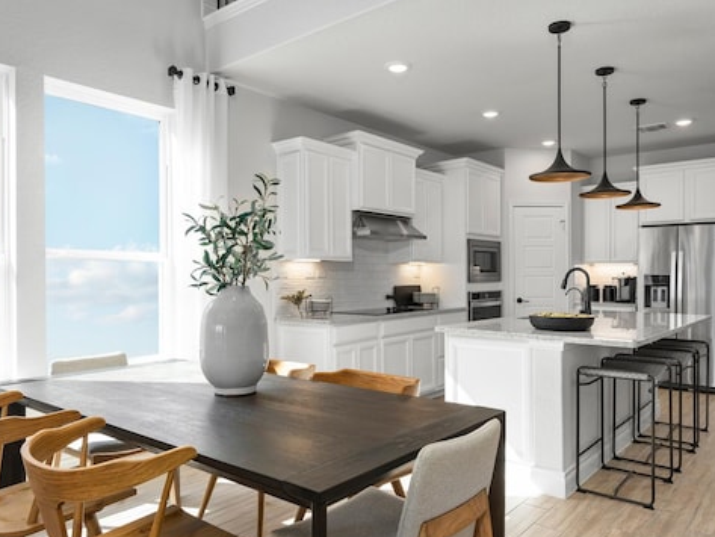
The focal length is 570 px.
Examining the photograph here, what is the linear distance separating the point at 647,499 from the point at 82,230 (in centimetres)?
387

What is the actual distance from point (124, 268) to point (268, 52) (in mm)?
1833

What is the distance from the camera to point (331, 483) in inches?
52.0

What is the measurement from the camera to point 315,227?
16.0 feet

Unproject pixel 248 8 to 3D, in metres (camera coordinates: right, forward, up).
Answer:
(-0.77, 4.08, 1.84)

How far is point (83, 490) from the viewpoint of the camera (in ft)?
4.44

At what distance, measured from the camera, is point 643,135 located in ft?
20.7

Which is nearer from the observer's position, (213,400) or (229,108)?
(213,400)

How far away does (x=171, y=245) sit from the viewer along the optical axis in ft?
14.0

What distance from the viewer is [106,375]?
2.77 m

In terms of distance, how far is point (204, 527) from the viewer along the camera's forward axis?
1.79 m

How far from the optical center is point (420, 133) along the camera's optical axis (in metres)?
6.29

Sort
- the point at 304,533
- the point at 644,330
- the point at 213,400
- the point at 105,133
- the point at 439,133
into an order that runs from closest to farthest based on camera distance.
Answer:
the point at 304,533
the point at 213,400
the point at 644,330
the point at 105,133
the point at 439,133

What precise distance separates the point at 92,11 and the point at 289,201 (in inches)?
76.3

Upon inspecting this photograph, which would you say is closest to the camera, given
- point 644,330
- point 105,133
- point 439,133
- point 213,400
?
point 213,400

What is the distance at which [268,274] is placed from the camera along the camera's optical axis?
4.91m

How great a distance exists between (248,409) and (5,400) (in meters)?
1.02

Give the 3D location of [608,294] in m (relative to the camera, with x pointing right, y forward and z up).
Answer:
(3.15, 7.06, -0.32)

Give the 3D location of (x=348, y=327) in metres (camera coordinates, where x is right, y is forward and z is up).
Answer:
(-0.07, 4.73, -0.49)

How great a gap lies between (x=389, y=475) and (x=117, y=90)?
3393 millimetres

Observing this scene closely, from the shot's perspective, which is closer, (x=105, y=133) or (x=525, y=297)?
(x=105, y=133)

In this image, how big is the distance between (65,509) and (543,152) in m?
6.53

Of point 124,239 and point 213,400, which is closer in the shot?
point 213,400
